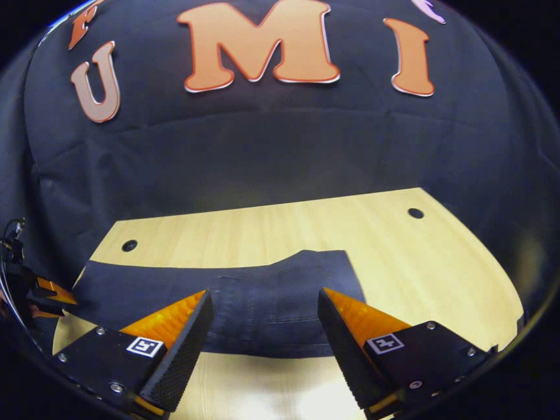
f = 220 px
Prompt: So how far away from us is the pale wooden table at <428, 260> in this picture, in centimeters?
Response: 38.3

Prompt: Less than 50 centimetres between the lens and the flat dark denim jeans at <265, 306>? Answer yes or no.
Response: yes

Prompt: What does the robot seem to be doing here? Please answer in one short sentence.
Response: It seems to be handling or folding a dark garment laid on a table.

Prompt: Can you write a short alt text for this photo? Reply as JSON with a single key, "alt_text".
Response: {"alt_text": "A wide-angle view of a two-fingered gripper over dark fabric on a pale wooden table, with a black cloth backdrop behind."}

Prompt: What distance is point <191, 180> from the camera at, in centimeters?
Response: 54.5

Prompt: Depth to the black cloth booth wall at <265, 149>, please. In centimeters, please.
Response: 50.0

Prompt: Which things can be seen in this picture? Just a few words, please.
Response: Gripper fingers, dark garment, wooden table, black cloth, colorful letters

